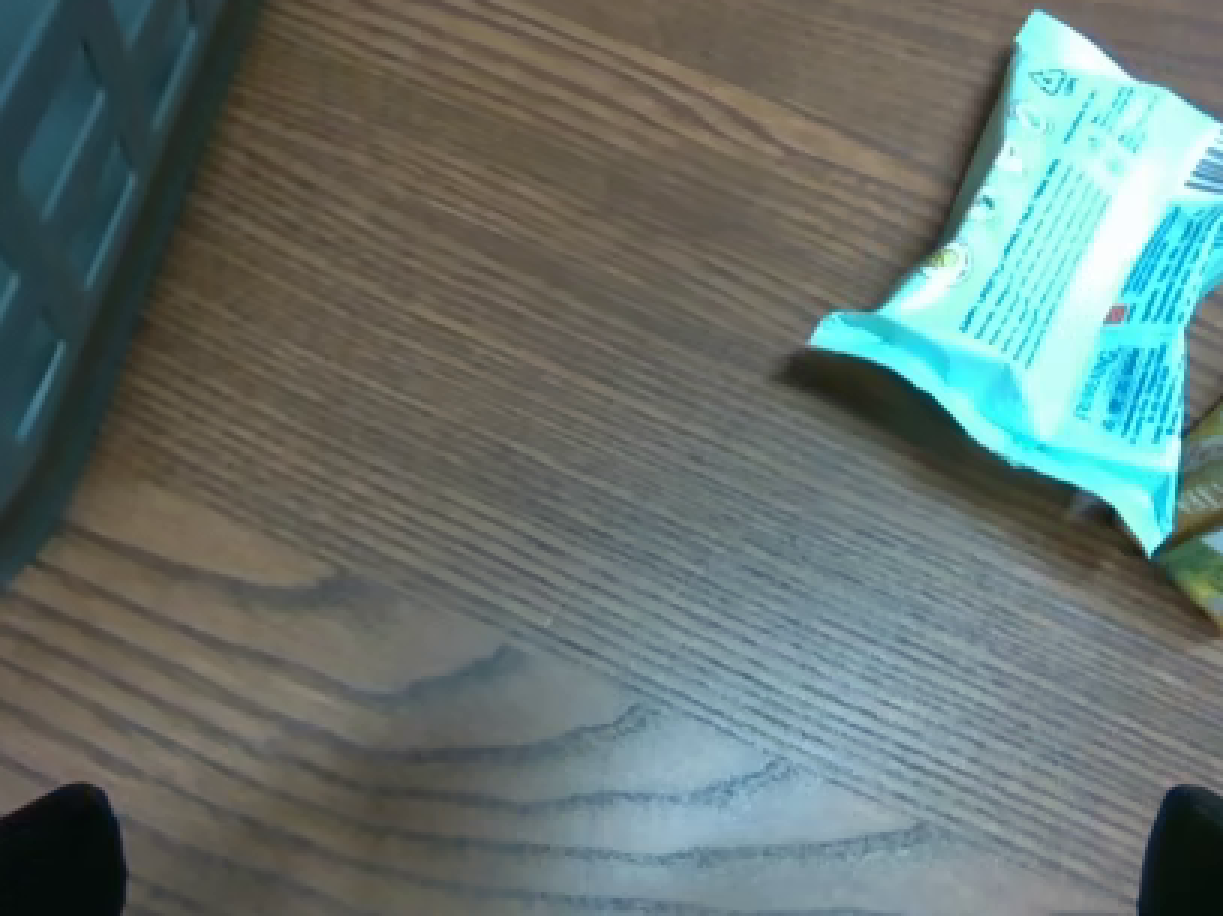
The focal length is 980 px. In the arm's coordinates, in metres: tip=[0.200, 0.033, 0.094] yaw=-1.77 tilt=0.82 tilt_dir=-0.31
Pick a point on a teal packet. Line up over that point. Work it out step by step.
Teal packet: pixel (1125, 205)
Spot straight below the gripper: (552, 851)
Offset right in the picture ≈ 0.128 m
Offset up in the picture ≈ 0.143 m
Picture right, in the arm's axes = (cos(yaw), sin(yaw)) = (cos(-1.77), sin(-1.77)) = (-0.198, -0.980)
Picture up, in the arm's axes = (-sin(yaw), cos(yaw)) = (0.980, -0.198)
Move = offset right * picture right + offset up * picture up = 0.128 * (-0.198, -0.980) + 0.143 * (0.980, -0.198) = (0.115, -0.154) m
New position = tip + move = (0.200, 0.033) + (0.115, -0.154) = (0.315, -0.121) m
Distance to move = sqrt(0.115^2 + (-0.154)^2) = 0.192 m
Lined up to begin with (within 0.02 m)? 0.192 >= 0.02, so no
